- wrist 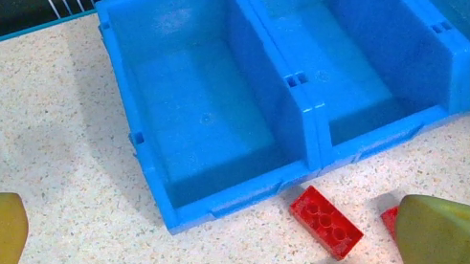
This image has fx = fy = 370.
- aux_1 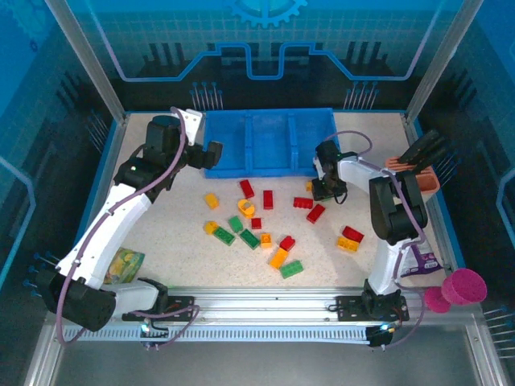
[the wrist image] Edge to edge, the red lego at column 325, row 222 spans 3 centimeters.
